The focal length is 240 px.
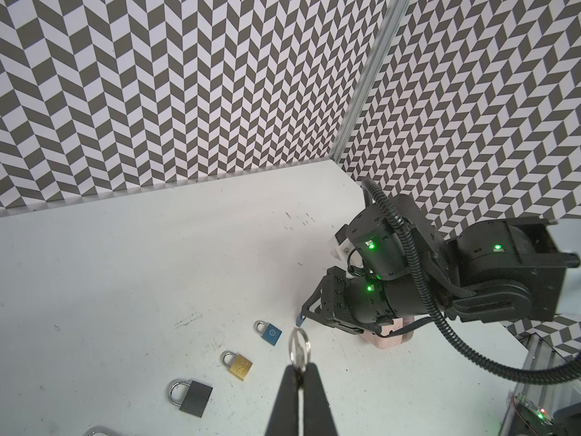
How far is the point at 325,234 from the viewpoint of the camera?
0.58 m

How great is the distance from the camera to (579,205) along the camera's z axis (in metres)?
0.48

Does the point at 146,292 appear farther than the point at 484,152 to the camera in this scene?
No

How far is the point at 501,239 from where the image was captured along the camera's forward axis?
204 mm

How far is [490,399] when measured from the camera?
409 mm

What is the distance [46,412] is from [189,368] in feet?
0.48

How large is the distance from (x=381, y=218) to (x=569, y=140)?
529 mm

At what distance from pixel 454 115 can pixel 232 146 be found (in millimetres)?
540

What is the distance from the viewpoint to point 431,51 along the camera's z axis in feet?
2.01

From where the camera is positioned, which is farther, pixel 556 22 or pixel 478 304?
pixel 556 22

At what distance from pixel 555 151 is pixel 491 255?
49.1 cm

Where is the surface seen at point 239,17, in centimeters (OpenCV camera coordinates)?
(-8.7, -32.7, 46.2)

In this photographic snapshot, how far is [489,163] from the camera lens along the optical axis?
57.3 centimetres

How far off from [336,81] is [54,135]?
616 mm

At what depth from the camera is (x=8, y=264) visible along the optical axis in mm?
348

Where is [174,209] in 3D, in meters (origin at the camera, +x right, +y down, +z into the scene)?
(-0.234, -0.012, 0.500)

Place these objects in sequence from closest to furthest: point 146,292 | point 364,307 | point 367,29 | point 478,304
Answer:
point 478,304, point 364,307, point 146,292, point 367,29

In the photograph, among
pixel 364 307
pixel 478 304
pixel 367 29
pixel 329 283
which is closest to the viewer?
pixel 478 304

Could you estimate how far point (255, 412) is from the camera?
11.98 inches

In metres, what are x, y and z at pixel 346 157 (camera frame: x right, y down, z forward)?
(0.201, -0.192, 0.861)

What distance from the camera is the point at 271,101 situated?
0.61 metres

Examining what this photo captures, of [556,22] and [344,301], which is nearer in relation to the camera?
[344,301]

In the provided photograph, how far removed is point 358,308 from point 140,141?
0.48 m
